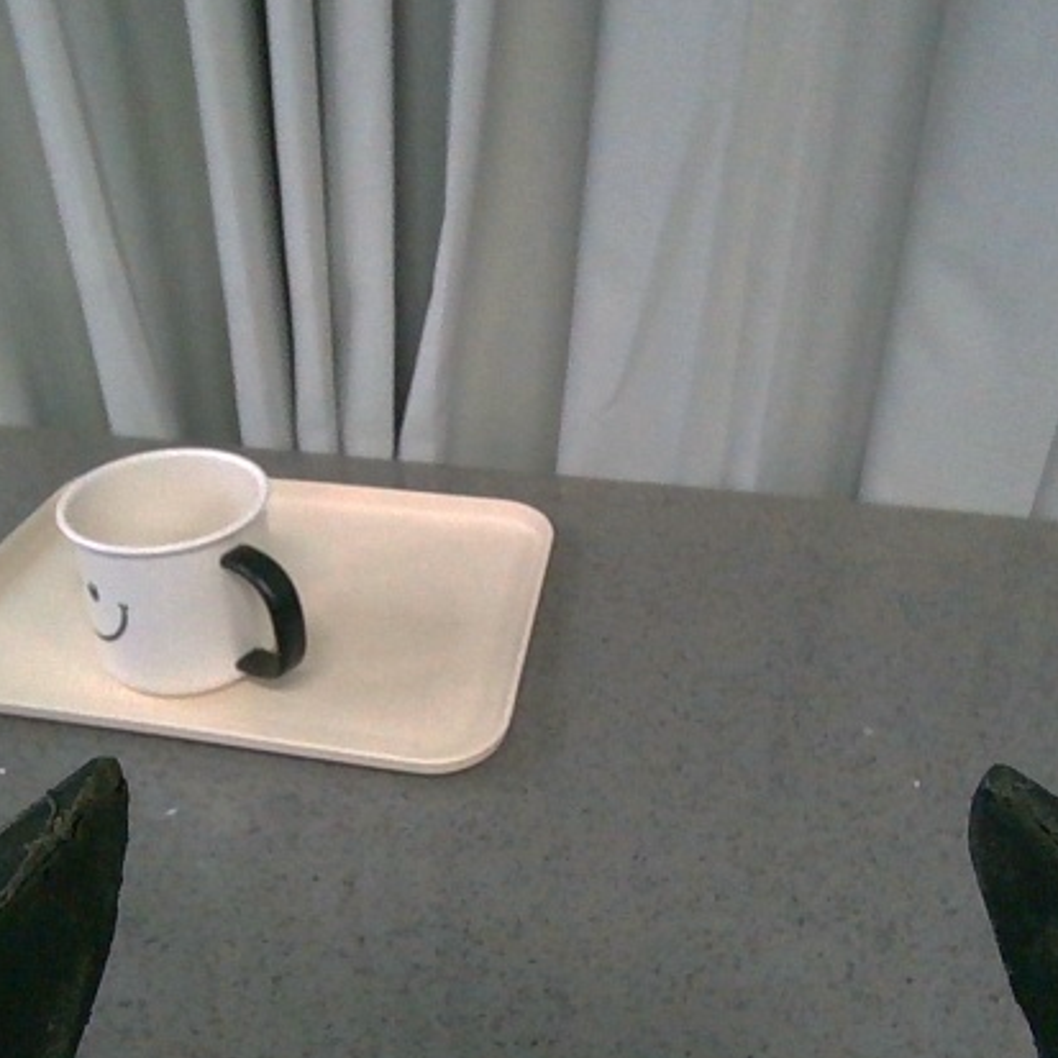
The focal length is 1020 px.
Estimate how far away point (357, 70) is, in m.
0.553
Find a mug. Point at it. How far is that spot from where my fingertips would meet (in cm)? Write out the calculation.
Where the fingertips would meet: at (547, 794), depth ~ 10.0 cm
Mug: at (195, 610), depth ~ 44.6 cm
Ahead = object depth - fingertip depth = 44.6 - 10.0 = 34.6 cm
Right of the fingertips ~ -12.6 cm
Down from the fingertips ~ -0.3 cm
Distance = sqrt(ahead**2 + right**2 + down**2) = sqrt(34.6**2 + (-12.6)**2 + (-0.3)**2) = 36.8 cm
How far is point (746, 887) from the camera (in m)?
0.390
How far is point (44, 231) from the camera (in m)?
0.685
